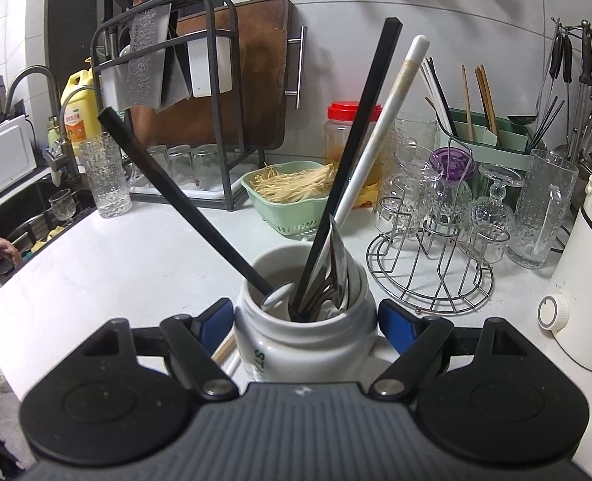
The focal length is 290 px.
1. Please identify which of pixel (412, 333) and pixel (411, 121) is nearest the camera.
The closer one is pixel (412, 333).
2. Which one is more in the foreground, pixel (484, 318) or pixel (281, 141)?
Pixel (484, 318), it seems.
3. Determine whether pixel (204, 32) is positioned at a distance of less than 200 millimetres from the camera.
No
4. whats closer to the camera pixel (335, 128) or pixel (92, 321)
Going with pixel (92, 321).
5. What is the distance between pixel (412, 333) and pixel (335, 128), measured point to point (millimeters)?
They're about 378 millimetres apart.
